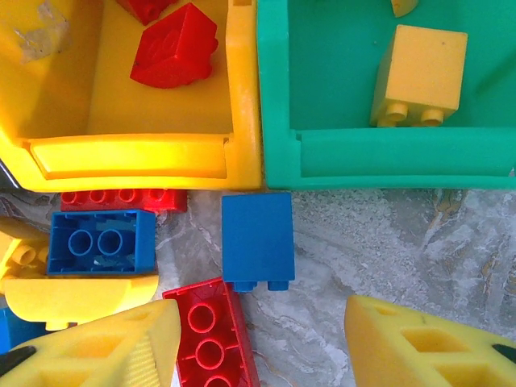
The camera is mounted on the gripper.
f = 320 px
**Question:** Sideways move to line up with the yellow brick @ <419, 72>, please. Give it in cm. Roughly is fine.
**Answer:** Just about 7 centimeters to the right.

**Question:** Could you work out how far sideways the hand must move to line up with the upturned red brick @ <211, 334> (cm)? Roughly is fine.
**Answer:** Best guess: 2 centimeters to the left.

**Question:** In the tool frame, where vertically is the green bin @ <274, 96> compared with the gripper's line of pointing (cm)? Roughly is fine.
**Answer:** Just 6 centimeters up.

**Question:** Looking at this frame, how far are the fingertips from the yellow bin @ <241, 96> (cm)? Roughly is fine.
**Answer:** Distance is 8 centimeters.

**Question:** Tell me how much farther the gripper must advance to line up with the blue brick @ <258, 238>. Give it in cm. Roughly is fine.
**Answer:** 5 centimeters from the fingertips.

**Question:** What forward advance puts the fingertips level with the green bin @ <274, 96> (cm)? Roughly is fine.
**Answer:** 5 centimeters along the approach axis.

**Question:** How far is the yellow brick @ <419, 72> beyond where the jaws currently end, along the gripper axis (cm)? Roughly is fine.
**Answer:** 8 centimeters in the pointing direction.

**Question:** Report the distance the upturned red brick @ <211, 334> lies ahead of the fingertips along the gripper's heading. Give it in cm. Roughly is fine.
**Answer:** Around 3 centimeters forward.

